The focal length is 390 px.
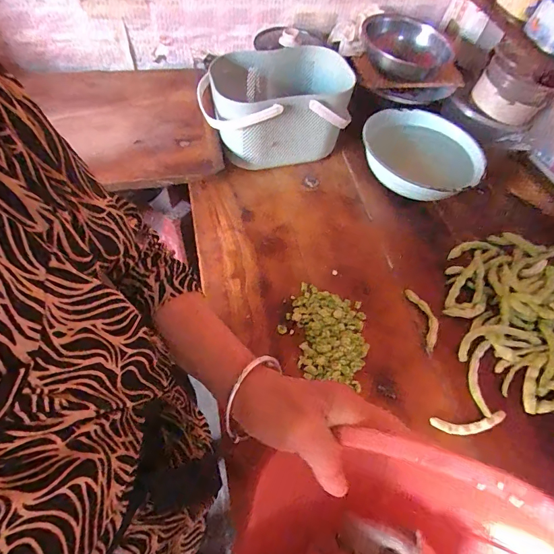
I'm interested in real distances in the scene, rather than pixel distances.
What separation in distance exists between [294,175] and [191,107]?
282 millimetres

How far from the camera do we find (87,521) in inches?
8.99

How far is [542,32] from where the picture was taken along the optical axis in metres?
0.76

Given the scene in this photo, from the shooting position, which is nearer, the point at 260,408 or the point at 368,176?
the point at 260,408

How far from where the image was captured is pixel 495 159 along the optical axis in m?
1.01

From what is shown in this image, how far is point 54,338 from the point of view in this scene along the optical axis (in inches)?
8.12

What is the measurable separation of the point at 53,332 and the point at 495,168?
110.7 cm

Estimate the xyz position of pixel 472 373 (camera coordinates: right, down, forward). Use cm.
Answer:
(33.1, 16.3, 65.7)

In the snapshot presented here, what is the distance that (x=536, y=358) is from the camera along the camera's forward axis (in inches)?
26.30

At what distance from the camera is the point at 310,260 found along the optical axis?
775 millimetres

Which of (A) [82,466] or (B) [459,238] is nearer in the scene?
(A) [82,466]

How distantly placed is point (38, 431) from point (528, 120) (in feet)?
3.77

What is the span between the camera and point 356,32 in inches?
38.25

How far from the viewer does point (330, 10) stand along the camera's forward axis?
1004mm

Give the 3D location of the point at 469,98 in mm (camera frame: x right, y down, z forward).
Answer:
(503, -468, 1016)

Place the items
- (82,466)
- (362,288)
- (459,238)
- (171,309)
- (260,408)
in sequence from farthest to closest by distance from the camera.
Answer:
1. (459,238)
2. (362,288)
3. (171,309)
4. (260,408)
5. (82,466)

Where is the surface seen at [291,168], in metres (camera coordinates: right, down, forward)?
(0.034, -0.253, 0.903)

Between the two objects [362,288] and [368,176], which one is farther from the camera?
[368,176]

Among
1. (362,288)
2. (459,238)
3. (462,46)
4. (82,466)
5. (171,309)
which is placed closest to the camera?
(82,466)

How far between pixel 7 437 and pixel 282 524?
0.750 ft

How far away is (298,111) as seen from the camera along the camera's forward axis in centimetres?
79.8

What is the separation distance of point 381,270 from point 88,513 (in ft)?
2.08

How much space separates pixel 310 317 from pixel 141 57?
825 millimetres
